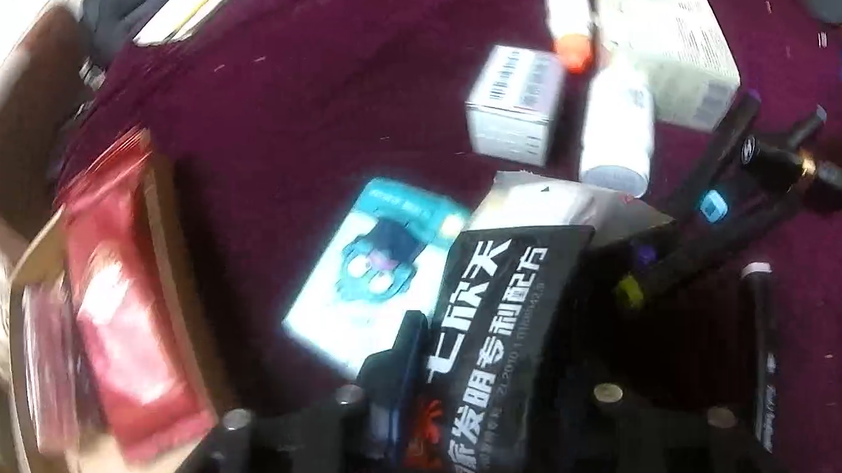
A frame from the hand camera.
**For the slowest grab of the pale larger box at <665, 46>, should the gripper parked at the right or left edge of the picture be used?**
left

**Is there more horizontal room between the pale larger box at <665, 46> and the left edge of the photo than between it and the right edge?**
yes

**Along the camera's left-right direction, which way would the teal card at <373, 269> have to move to get closer to the white pouch: left or right?**
right

**Pulling a blind down over this picture from the top, which disappears first: the black packet at <504, 361> or the white pouch?**
the white pouch

**If you reflected this image in a mirror held along its side edge, would the reflection show the black packet at <504, 361> to the left or right of the teal card at <373, 269>?**
left

